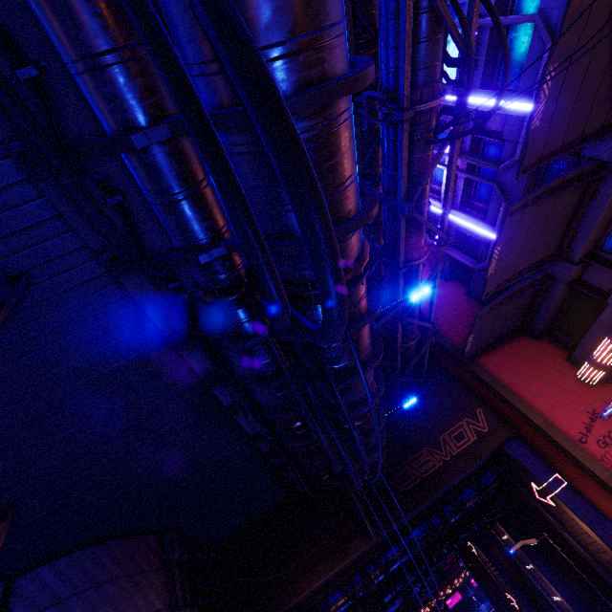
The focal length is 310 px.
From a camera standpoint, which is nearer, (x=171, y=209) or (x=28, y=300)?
(x=171, y=209)

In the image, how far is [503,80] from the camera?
6.08 m

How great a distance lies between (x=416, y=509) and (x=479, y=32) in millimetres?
19655

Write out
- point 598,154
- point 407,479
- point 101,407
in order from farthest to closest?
point 407,479
point 598,154
point 101,407

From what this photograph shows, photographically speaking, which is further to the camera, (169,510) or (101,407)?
(169,510)

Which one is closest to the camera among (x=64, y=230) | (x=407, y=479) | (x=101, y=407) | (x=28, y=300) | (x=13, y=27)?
(x=13, y=27)

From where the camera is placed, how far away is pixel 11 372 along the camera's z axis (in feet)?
17.2

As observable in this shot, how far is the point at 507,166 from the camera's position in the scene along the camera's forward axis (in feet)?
42.1

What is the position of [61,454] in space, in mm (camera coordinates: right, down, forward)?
(-5421, 3299, 6789)

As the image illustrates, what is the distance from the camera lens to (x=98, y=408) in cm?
654

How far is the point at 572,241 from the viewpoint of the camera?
12367 mm

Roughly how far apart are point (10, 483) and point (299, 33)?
31.6 feet

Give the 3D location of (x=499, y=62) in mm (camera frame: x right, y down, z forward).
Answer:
(7663, -9631, 12109)

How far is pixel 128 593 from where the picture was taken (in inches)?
336

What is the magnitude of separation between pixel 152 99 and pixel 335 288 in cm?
285

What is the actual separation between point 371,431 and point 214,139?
8.56m

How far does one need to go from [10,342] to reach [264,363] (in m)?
4.20

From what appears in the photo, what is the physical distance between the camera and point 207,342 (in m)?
5.61

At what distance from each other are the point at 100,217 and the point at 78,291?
3109 millimetres

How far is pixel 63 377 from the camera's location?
5.75 metres

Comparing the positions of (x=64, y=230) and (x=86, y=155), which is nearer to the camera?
(x=86, y=155)

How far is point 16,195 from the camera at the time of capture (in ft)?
13.1

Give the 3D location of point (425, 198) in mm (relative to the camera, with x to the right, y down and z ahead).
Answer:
(3775, -3411, 9703)
